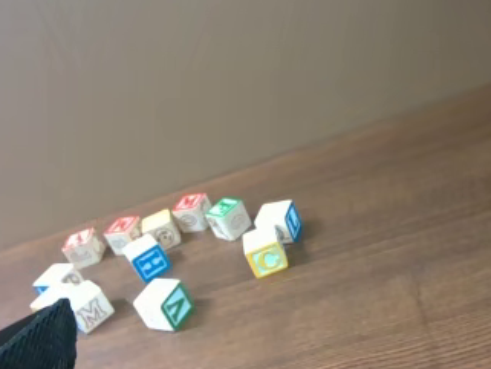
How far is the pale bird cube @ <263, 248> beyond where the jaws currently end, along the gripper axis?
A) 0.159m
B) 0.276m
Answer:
B
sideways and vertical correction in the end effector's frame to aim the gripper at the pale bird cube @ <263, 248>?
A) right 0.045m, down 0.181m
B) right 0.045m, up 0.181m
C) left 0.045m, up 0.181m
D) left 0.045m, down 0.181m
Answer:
D
